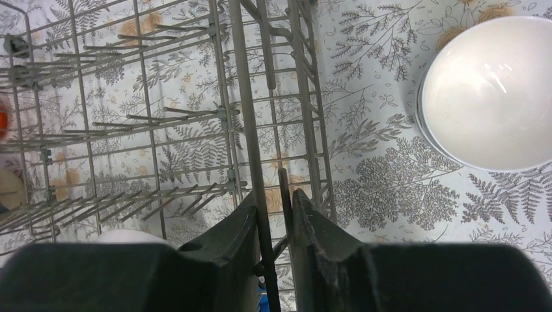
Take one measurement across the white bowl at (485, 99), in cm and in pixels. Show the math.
Real span: about 11.8 cm
Edges: (485, 22), (485, 169)
Span in the image = 169 - 22 = 147 px
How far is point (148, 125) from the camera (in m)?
0.409
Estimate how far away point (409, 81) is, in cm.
31.4
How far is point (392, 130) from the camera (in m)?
0.321
